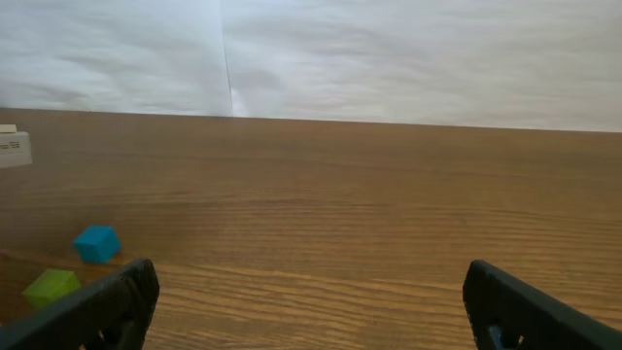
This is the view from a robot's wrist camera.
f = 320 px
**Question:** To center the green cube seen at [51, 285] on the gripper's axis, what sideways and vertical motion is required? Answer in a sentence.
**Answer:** To line the gripper up with the green cube seen at [51, 285], it should move 22.1 cm to the left and 13.3 cm down.

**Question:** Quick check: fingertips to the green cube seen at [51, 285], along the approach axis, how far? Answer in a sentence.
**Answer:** Measured along the approach axis, the fingertips are short of the green cube seen at [51, 285] by 11.6 cm.

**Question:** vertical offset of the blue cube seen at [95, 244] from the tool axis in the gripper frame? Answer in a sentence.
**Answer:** For the arm to point straight at the blue cube seen at [95, 244], its up/down shift in the gripper's frame is 13.4 cm down.

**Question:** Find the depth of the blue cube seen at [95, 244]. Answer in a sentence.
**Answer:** The blue cube seen at [95, 244] appears at a camera distance of 31.5 cm.

